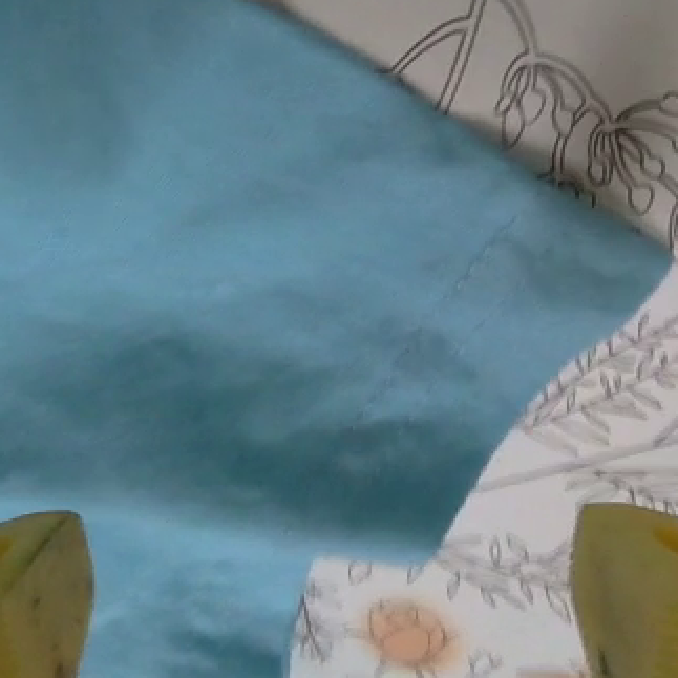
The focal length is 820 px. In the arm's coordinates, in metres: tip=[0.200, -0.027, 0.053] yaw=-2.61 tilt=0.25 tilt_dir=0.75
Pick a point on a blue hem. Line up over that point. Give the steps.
Blue hem: at (475, 469)
Where the gripper would land: (393, 327)
Gap right in the picture ≈ 0.014 m
Gap up in the picture ≈ -0.025 m
Picture right, in the arm's axes = (cos(yaw), sin(yaw)) = (cos(-2.61), sin(-2.61)) = (-0.862, -0.507)
Picture up, in the arm's axes = (-sin(yaw), cos(yaw)) = (0.507, -0.862)
Move = gap right · picture right + gap up · picture up = 0.014 · (-0.862, -0.507) + (-0.025) · (0.507, -0.862) = (-0.025, 0.014) m
Target = tip + move = (0.200, -0.027) + (-0.025, 0.014) = (0.175, -0.013) m
Distance to move = √((-0.025)² + 0.014²) = 0.029 m
Lined up before moving (within 0.02 m)? 0.029 ≥ 0.02, so no
